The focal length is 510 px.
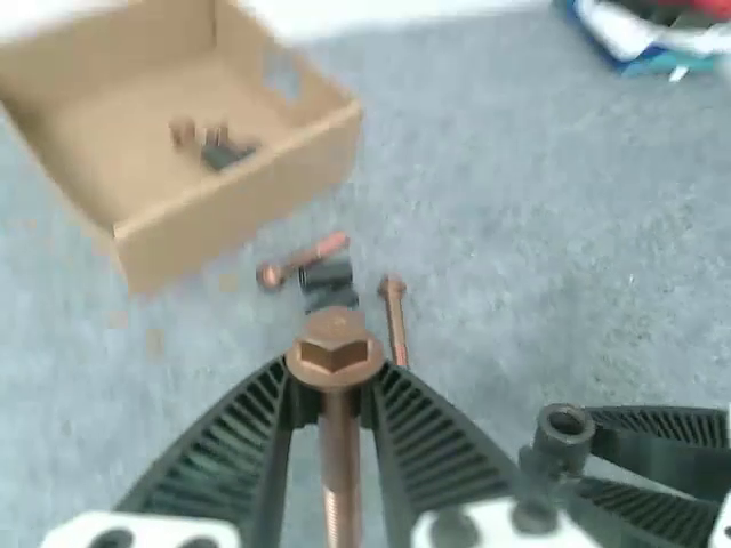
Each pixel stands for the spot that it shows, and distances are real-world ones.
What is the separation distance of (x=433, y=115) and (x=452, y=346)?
23.5 cm

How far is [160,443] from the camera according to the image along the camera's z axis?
0.289 metres

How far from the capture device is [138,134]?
1.333 ft

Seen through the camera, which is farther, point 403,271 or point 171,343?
point 403,271

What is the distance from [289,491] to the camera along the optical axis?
286mm

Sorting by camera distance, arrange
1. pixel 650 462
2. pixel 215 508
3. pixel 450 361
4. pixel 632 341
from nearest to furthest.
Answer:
pixel 215 508 < pixel 650 462 < pixel 450 361 < pixel 632 341

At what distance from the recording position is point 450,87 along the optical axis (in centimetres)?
50.9

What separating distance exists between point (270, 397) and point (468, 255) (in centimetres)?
31.0

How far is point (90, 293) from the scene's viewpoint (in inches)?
13.02

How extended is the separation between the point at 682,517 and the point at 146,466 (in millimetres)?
251

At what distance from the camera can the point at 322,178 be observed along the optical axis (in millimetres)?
391

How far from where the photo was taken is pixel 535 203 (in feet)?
1.444

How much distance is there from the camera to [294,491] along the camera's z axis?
28.6 centimetres

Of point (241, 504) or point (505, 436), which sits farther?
point (505, 436)

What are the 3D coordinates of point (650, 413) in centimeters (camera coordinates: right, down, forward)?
(10.6, 5.2, 19.1)

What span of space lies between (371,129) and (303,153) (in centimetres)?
12.8

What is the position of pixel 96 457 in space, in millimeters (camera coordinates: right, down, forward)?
(-145, 99, 280)

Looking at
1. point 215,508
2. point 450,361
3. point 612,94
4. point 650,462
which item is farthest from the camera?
point 612,94

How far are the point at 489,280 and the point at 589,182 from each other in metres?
0.160

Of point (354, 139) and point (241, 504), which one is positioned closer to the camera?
point (241, 504)

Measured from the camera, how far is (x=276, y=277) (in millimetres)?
342

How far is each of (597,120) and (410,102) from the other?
19.4 cm

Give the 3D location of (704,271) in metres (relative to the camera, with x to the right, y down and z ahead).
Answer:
(0.284, -0.002, 0.432)
